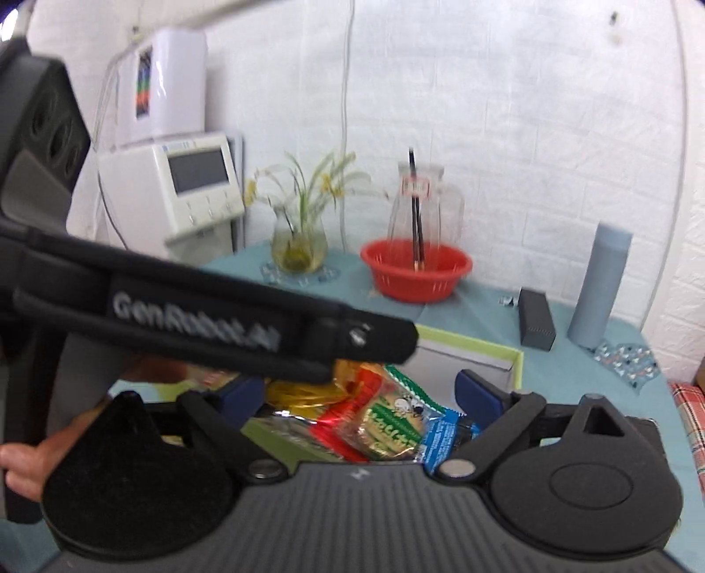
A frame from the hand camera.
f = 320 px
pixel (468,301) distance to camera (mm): 539
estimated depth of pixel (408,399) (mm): 236
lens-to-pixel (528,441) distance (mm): 74
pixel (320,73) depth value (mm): 584
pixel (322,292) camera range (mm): 549
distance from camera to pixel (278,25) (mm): 567
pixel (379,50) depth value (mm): 516
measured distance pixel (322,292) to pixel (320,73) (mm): 471
